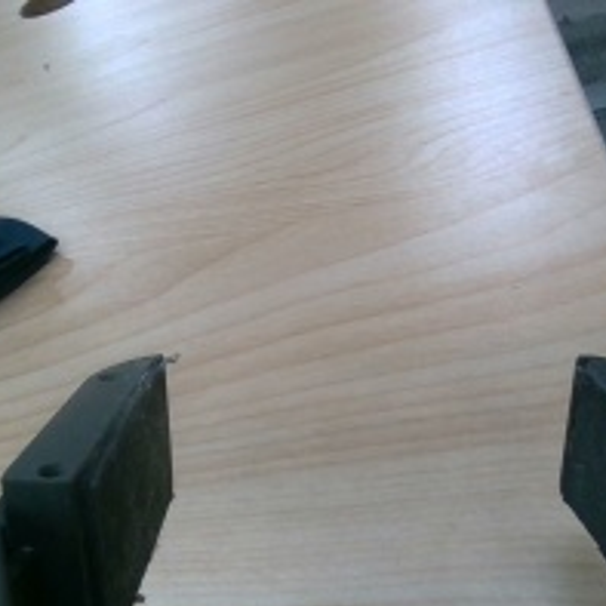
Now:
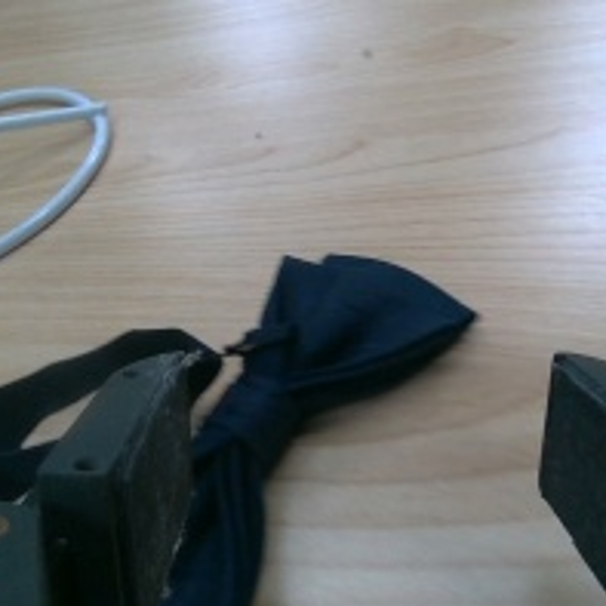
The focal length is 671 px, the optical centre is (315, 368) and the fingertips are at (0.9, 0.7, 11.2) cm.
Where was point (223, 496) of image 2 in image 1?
out of view
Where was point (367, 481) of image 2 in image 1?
out of view
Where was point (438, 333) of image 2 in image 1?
[18, 250]
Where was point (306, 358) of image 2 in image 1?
out of view
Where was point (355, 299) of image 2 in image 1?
out of view
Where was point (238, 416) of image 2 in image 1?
out of view
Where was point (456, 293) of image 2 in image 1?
[46, 229]
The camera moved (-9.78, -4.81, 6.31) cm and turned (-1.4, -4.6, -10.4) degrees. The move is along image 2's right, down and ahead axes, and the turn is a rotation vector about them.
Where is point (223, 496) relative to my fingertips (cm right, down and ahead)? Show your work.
In image 1: out of view, so can't triangulate
Depth by eye: about 12.9 cm
Right of the camera = (x - centre x) * depth / focal length = (223 - 315) * 12.9 / 671 = -1.8 cm
Down from the camera = (y - centre y) * depth / focal length = (496 - 368) * 12.9 / 671 = 2.5 cm
Offset = (right, down, depth) - fingertips = (-1.8, 2.5, 12.9) - (0.9, 0.7, 11.2) = (-2.7, 1.8, 1.7) cm
Between the fingers? no
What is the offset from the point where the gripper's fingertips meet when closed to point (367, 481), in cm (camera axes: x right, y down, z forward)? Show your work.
In image 1: out of view, so can't triangulate
Depth by eye: about 14.6 cm
Right of the camera = (x - centre x) * depth / focal length = (367 - 315) * 14.6 / 671 = 1.1 cm
Down from the camera = (y - centre y) * depth / focal length = (481 - 368) * 14.6 / 671 = 2.5 cm
Offset = (right, down, depth) - fingertips = (1.1, 2.5, 14.6) - (0.9, 0.7, 11.2) = (0.2, 1.8, 3.4) cm
Between the fingers? no
